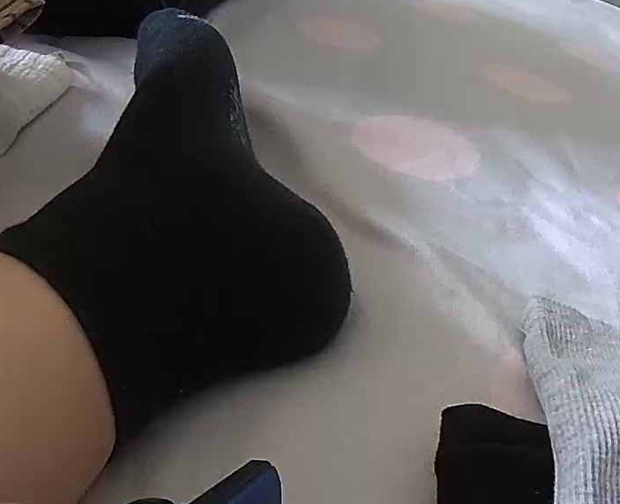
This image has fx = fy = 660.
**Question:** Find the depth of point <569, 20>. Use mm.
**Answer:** around 746 millimetres

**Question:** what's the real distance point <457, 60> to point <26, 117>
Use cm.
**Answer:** around 31.5 centimetres

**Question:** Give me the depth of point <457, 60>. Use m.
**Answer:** around 0.481 metres

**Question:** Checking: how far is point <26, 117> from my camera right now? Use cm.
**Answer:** around 31.7 centimetres

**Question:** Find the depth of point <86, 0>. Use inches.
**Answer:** around 16.1 inches

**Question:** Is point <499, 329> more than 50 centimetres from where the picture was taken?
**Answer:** nope

